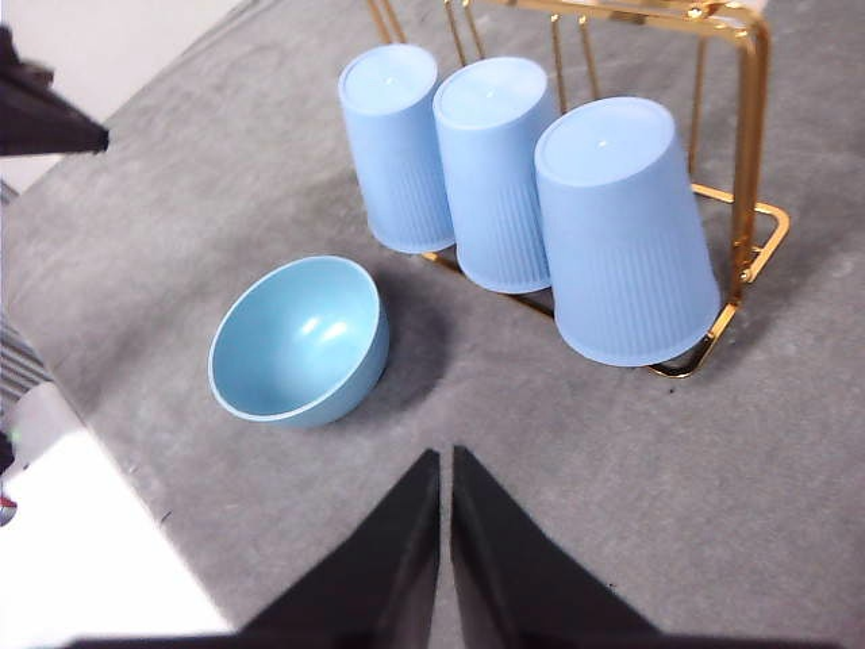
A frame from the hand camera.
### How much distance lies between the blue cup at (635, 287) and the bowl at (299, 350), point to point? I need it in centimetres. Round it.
Roughly 25cm in a straight line.

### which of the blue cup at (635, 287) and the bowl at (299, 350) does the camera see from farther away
My answer is the bowl.

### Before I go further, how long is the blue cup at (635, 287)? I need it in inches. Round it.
close to 5in

